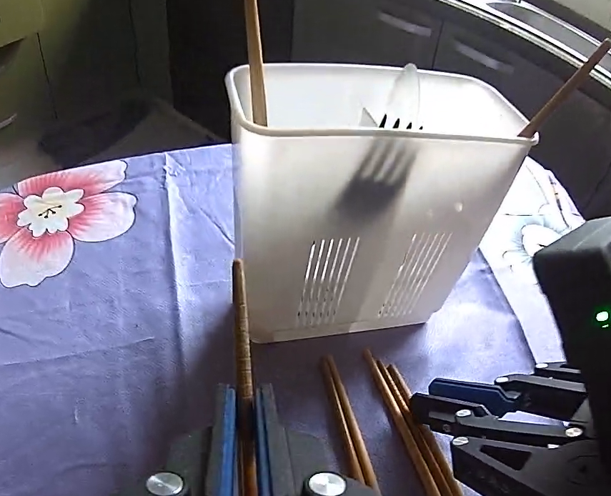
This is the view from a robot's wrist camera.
the purple cloth at (103, 339) or point (189, 116) farther away: point (189, 116)
nearer to lens (point (336, 398) / point (15, 139)): point (336, 398)
point (3, 174) depth estimate: 58 inches
straight-line distance the purple cloth at (103, 339) to point (31, 287): 3 inches
shallower of point (366, 435) and point (85, 61): point (366, 435)
estimated 3D distance, point (15, 139) to point (3, 174): 6 inches
range to point (31, 287): 11 inches
